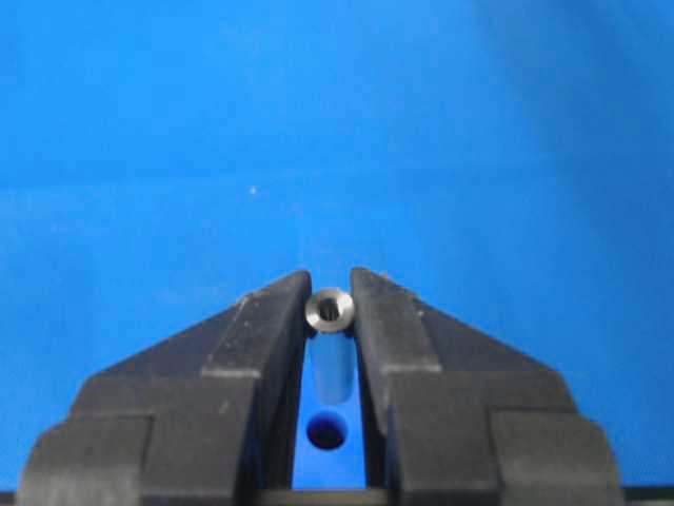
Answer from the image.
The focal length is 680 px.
what depth is pixel (192, 212) at
Roughly is fine. Tell me briefly.
The depth is 319 millimetres.
Say the depth of pixel (637, 292). Roughly is fine. Tell me briefly.
Pixel (637, 292) sits about 309 millimetres away.
How far is pixel (377, 19) from me, looking through this camera? Roughly is fine. Tell me briefly.
Pixel (377, 19) sits about 403 millimetres away.
